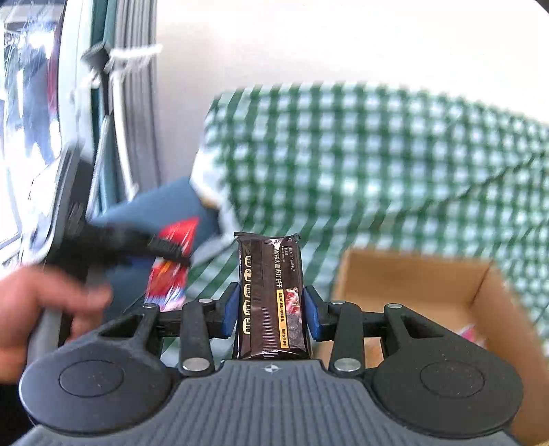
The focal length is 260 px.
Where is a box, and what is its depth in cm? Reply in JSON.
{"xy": [411, 288], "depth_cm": 39.9}
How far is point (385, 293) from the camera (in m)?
0.422
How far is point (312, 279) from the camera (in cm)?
53.8
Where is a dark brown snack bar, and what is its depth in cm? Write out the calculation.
Position in the image: (270, 291)
Edges: (240, 295), (303, 296)
Apparent size = √((303 − 240)² + (296 − 295)²) = 63 px
Real size ≈ 2.9 cm
Depth = focal length × real size / apparent size = 260 × 2.9 / 63 = 12.0 cm
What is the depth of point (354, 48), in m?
0.622
